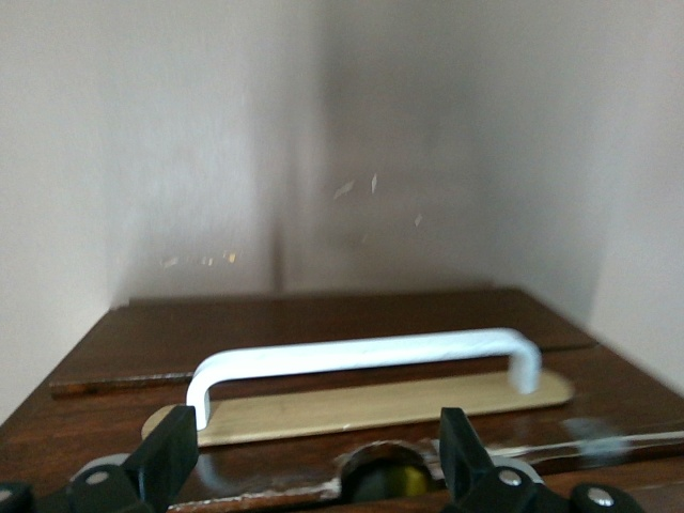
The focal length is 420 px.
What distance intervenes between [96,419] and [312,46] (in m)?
0.259

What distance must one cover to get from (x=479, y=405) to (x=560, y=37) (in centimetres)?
27.8

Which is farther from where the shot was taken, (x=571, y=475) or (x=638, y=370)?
(x=638, y=370)

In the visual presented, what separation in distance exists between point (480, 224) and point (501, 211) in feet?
0.070

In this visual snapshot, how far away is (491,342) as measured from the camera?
0.651 feet

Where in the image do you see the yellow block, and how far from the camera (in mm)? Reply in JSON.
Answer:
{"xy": [412, 477], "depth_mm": 169}

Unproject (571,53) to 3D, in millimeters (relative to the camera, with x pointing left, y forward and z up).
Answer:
(-172, 313, 158)

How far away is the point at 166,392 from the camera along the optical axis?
21.3 centimetres

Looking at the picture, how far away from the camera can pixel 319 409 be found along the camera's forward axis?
194mm

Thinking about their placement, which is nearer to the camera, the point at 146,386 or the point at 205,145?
the point at 146,386

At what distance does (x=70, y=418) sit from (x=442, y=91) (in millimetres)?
307

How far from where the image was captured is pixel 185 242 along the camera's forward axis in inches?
12.16

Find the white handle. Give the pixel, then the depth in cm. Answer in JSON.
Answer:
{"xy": [364, 356], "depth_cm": 18.6}

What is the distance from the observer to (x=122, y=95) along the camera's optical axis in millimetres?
274

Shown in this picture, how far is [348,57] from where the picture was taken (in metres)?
0.289

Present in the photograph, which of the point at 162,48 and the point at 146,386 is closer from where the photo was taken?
the point at 146,386

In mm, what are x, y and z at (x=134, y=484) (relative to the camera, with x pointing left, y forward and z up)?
(57, 112, -61)

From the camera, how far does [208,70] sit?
0.278m

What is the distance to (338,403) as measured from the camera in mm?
199
